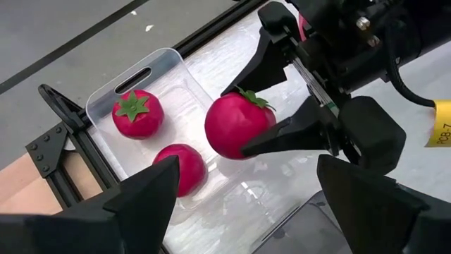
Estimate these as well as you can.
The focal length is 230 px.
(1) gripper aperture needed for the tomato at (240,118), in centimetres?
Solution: about 6.1cm
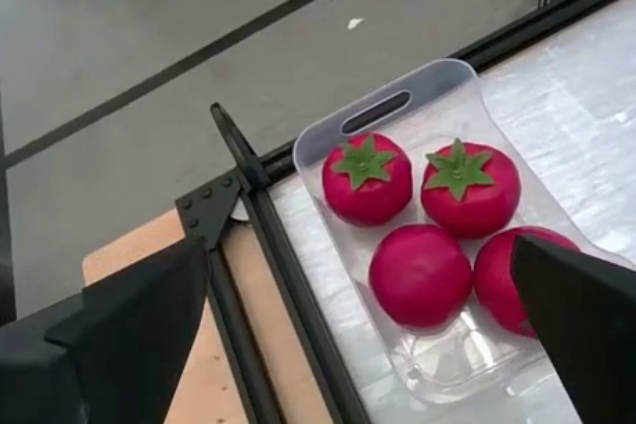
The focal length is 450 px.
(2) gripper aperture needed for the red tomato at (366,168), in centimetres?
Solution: about 6.3cm
